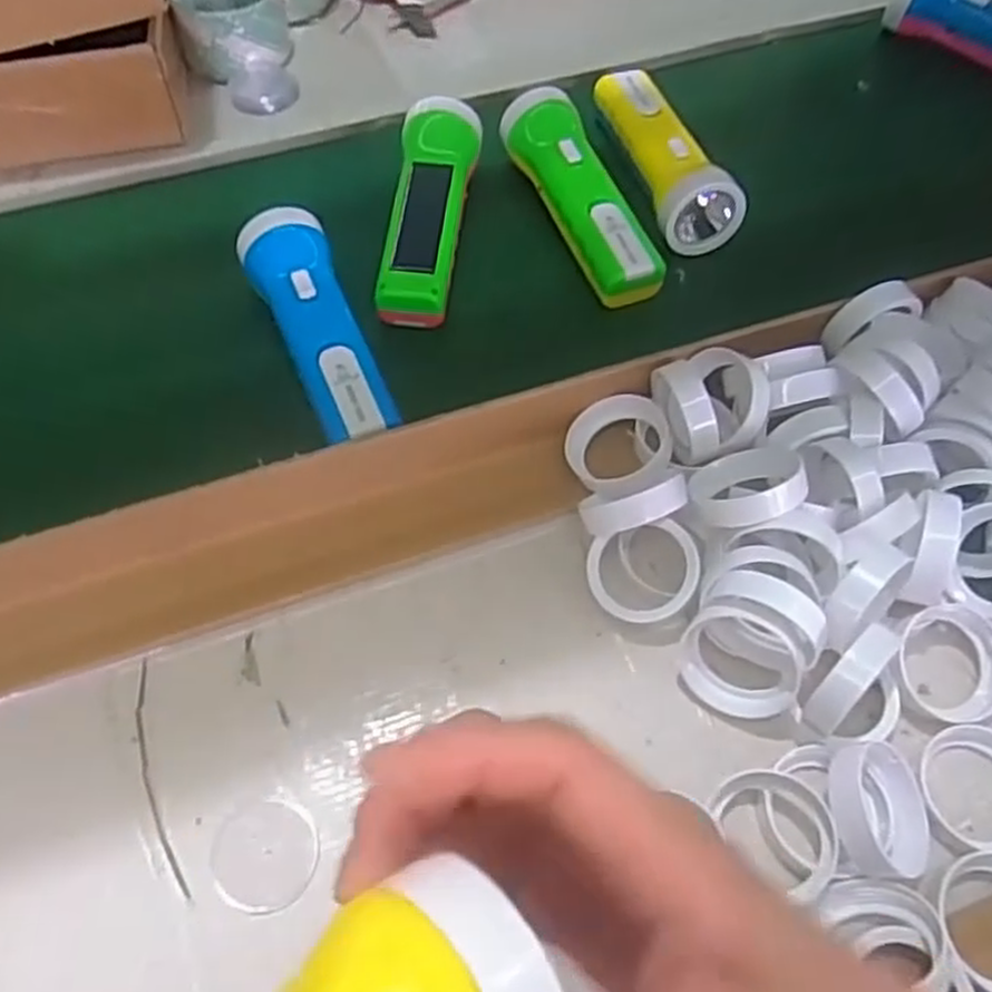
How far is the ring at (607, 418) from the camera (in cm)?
45.4
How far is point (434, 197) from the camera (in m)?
0.531
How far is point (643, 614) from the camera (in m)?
0.407
